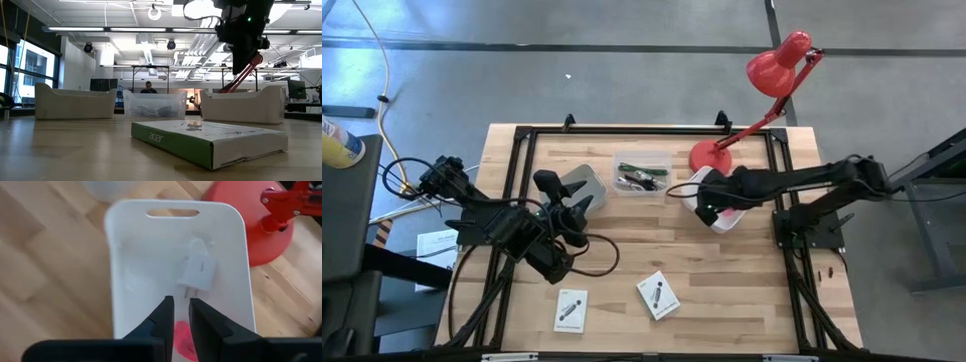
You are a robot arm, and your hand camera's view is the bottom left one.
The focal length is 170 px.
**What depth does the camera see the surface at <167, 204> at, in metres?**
About 0.169 metres from the camera.

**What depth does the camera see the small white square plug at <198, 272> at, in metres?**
About 0.221 metres from the camera.

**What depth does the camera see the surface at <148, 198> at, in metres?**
About 0.246 metres from the camera.

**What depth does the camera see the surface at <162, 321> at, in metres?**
About 0.070 metres from the camera.

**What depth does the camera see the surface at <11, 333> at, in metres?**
About 0.198 metres from the camera.

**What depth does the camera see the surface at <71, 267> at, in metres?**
About 0.218 metres from the camera.

